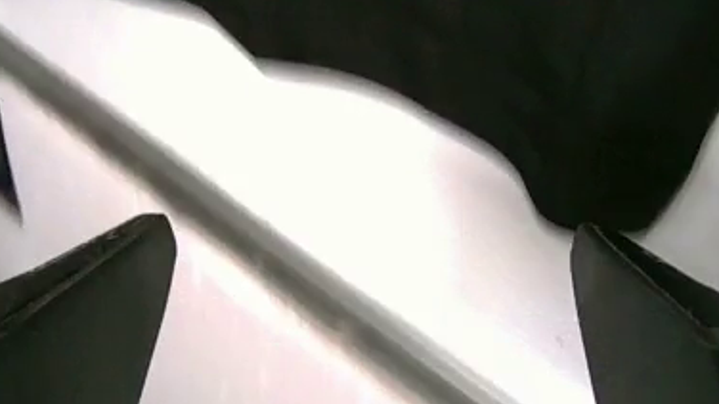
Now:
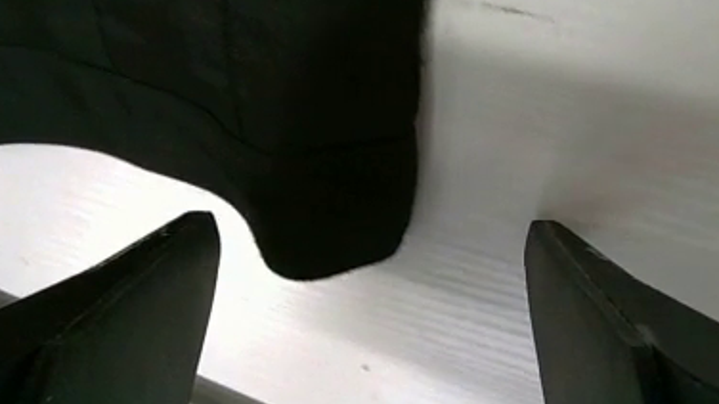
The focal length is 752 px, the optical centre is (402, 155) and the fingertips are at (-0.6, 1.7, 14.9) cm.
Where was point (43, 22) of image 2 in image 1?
out of view
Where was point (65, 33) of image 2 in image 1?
[431, 2]
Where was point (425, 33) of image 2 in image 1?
out of view
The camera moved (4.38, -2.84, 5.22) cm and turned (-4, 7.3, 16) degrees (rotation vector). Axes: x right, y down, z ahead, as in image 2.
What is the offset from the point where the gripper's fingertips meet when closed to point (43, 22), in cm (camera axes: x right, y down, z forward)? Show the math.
In image 1: out of view, so can't triangulate
Depth by eye ≈ 17.8 cm
Right of the camera = (x - centre x) * depth / focal length = (43 - 402) * 17.8 / 752 = -8.5 cm
Down from the camera = (y - centre y) * depth / focal length = (22 - 155) * 17.8 / 752 = -3.1 cm
From the fingertips = (right, down, depth) - fingertips = (-8.5, -3.1, 17.8) - (-0.6, 1.7, 14.9) = (-7.9, -4.8, 2.9) cm
If I closed now, would that point be between the fingertips? no
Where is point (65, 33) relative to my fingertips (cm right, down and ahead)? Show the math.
In image 1: (431, 2)
Lens distortion: small
With the camera's turn undone = (431, 2) rotated by (4, -7.3, -16) degrees = (284, -43)
Parallax in x = 284 - 65 = 219 px
Pixels from centre = 284 - 402 = -118 px
Depth = (focal length * move right - pixels from centre * move ahead) / parallax = (752 * 4.38 - (-118) * 5.22) / 219 = (3293.76 - (-615.96)) / 219 = 3909.72 / 219 = 17.9 cm
Right of the camera = (x - centre x) * depth / focal length = (65 - 402) * 17.9 / 752 = -8.0 cm
Down from the camera = (y - centre y) * depth / focal length = (33 - 155) * 17.9 / 752 = -2.9 cm
From the fingertips = (right, down, depth) - fingertips = (-8.0, -2.9, 17.9) - (-0.6, 1.7, 14.9) = (-7.4, -4.6, 3.0) cm
If I closed now, would that point be between the fingertips? no
